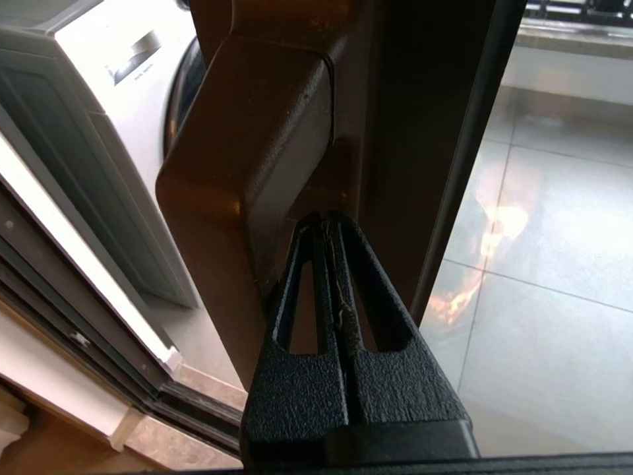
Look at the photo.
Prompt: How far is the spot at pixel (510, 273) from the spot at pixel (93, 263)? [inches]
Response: 43

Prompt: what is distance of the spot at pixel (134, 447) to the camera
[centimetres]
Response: 101

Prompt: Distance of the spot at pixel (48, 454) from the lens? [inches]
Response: 40

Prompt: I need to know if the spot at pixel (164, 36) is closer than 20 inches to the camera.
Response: no

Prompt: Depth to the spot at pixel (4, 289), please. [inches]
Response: 23

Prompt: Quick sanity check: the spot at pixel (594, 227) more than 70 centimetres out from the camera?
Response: yes

